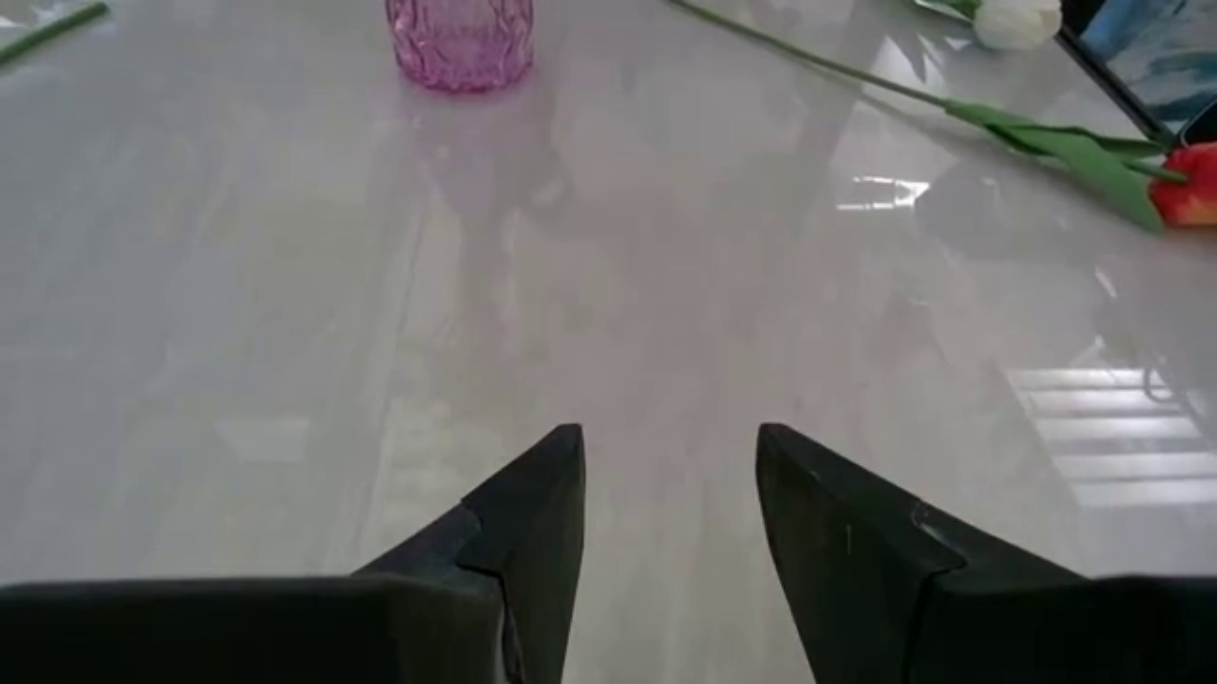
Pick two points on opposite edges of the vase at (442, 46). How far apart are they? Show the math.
Actual span ≈ 6.2 cm
Endpoints: (394, 46), (531, 46)
Span in the image = 531 - 394 = 137 px
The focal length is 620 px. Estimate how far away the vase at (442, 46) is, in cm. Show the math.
Depth = focal length · actual span / span in the image = 620 · 6.2 / 137 = 28.1 cm
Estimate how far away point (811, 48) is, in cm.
35.8
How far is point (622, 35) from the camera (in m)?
0.343
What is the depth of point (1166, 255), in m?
0.273
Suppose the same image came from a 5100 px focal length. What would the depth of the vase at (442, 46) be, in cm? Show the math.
Depth = focal length · actual span / span in the image = 5100 · 6.2 / 137 = 230.8 cm
